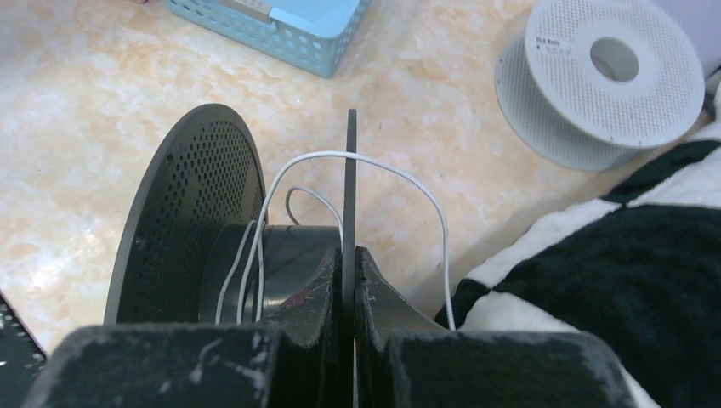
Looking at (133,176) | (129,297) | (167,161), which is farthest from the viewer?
(133,176)

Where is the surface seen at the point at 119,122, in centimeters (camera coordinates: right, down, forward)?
(-23.8, -8.3, 36.0)

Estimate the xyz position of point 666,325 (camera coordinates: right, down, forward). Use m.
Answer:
(0.162, 0.063, 0.193)

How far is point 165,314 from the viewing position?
14.1 cm

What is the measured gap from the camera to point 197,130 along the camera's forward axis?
0.542 ft

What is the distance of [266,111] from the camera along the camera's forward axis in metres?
0.383

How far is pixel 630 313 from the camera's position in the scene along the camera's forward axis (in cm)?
20.2

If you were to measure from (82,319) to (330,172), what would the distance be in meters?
0.252

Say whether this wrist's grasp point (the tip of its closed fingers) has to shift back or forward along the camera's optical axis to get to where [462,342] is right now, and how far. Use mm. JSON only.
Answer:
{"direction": "back", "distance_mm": 116}

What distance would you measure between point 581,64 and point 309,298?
400 millimetres

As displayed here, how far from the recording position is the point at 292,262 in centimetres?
17.8

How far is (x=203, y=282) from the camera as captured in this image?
0.169 meters

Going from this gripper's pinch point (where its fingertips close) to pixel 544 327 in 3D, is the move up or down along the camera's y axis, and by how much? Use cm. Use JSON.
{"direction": "down", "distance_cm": 5.0}

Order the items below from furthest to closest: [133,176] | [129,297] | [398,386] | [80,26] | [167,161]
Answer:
[80,26] > [133,176] > [167,161] > [129,297] > [398,386]

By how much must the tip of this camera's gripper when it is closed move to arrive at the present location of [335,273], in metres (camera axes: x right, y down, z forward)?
(-0.004, 0.000, -0.033)

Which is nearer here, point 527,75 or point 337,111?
point 337,111

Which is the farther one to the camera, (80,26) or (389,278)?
(80,26)

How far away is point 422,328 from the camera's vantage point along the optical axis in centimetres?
7.3

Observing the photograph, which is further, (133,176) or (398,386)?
(133,176)

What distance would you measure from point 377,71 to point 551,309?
0.993 feet

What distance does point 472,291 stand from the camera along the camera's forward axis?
11.73 inches

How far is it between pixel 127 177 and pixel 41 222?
8.0 centimetres

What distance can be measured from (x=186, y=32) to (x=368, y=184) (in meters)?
0.259

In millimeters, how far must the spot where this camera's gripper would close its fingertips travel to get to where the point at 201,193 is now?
77

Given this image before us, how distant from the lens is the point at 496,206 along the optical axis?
38.7cm

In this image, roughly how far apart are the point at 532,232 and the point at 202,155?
291 millimetres

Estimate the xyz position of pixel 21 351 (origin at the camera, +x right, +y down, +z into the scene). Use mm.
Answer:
(-273, 117, 294)
